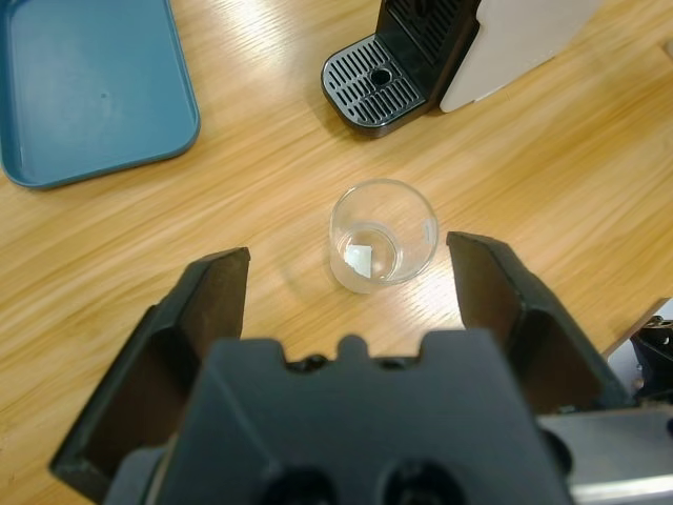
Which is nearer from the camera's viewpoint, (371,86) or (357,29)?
(371,86)

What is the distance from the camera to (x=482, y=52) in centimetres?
23.8

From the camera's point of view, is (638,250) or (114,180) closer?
(114,180)

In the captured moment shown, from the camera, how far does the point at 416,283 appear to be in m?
0.28

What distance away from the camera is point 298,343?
26.2cm

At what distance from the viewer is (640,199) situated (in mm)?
316

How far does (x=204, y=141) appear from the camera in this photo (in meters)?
0.28

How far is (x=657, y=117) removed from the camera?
1.107 ft

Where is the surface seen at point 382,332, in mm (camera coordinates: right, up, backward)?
(33, -52, -270)

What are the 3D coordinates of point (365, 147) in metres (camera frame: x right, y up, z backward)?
(0.021, 0.119, -0.298)

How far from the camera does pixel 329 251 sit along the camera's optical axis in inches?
10.93

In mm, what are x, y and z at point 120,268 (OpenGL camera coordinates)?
(-186, 3, -259)

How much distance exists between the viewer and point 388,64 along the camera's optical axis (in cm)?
28.6

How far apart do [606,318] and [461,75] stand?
0.26m

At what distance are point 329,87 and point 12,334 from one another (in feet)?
1.10

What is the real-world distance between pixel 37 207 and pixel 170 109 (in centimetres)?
14.1

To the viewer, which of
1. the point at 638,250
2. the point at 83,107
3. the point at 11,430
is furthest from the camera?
the point at 638,250

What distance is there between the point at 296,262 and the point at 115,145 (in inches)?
7.50

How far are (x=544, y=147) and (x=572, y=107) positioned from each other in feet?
0.21

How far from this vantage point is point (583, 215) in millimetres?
306

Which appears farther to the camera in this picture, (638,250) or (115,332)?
(638,250)

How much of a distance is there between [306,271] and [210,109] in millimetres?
177

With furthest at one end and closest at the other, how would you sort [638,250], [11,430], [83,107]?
[638,250], [83,107], [11,430]
